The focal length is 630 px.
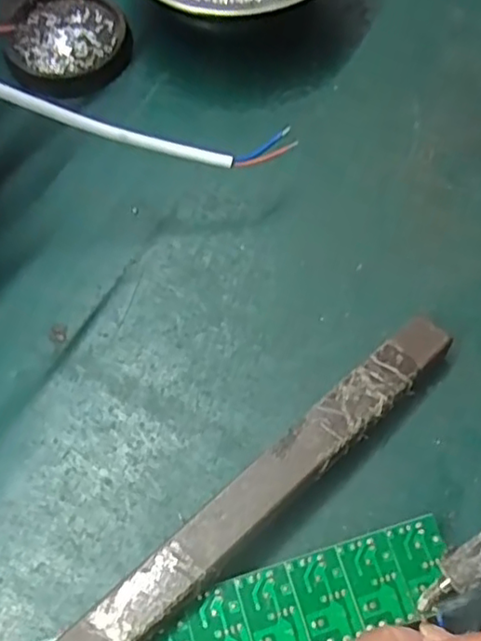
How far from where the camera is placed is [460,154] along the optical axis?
33.7cm

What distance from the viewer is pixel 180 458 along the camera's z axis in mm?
268

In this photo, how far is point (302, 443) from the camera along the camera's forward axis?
9.66 inches

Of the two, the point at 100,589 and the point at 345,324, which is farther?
the point at 345,324

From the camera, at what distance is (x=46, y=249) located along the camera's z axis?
32.0 cm

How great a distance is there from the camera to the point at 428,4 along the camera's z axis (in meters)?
0.38

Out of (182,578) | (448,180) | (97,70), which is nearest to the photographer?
(182,578)

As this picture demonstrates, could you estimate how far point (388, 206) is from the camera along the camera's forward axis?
0.33 metres

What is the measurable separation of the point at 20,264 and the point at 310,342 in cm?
14.5

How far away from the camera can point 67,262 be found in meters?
0.32

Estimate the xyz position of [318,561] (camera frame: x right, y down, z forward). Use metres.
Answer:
(0.030, 0.093, 0.231)

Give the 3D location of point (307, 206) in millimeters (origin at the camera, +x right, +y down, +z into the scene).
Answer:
(34, -56, 326)

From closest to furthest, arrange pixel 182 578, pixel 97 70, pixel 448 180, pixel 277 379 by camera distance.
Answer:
1. pixel 182 578
2. pixel 277 379
3. pixel 448 180
4. pixel 97 70

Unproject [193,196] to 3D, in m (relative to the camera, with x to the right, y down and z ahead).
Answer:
(-0.023, -0.060, 0.329)

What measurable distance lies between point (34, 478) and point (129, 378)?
0.06 meters

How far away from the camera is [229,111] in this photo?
35.8 cm

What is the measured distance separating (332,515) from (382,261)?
128 mm

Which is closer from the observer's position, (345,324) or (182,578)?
(182,578)

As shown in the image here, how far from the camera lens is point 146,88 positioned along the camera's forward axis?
364 mm

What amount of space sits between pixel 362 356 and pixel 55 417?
0.461ft

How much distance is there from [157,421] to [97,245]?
0.10 m

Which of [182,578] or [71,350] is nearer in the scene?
[182,578]

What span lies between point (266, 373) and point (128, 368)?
63 mm
